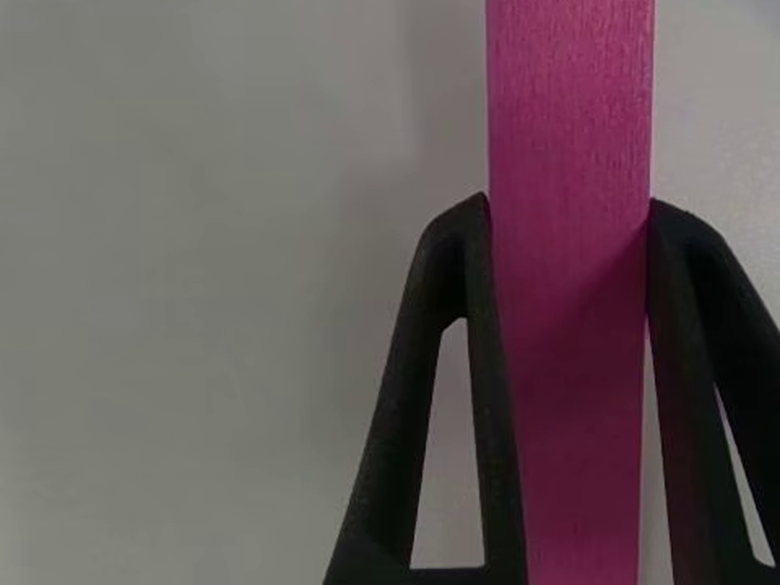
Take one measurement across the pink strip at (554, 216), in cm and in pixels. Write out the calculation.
Actual size ≈ 1.7 cm
Edge pixels: (493, 216), (645, 216)
Size in pixels = 645 − 493 = 152 px
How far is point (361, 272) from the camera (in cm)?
14.6
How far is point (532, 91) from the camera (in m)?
0.114
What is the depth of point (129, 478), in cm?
14.2
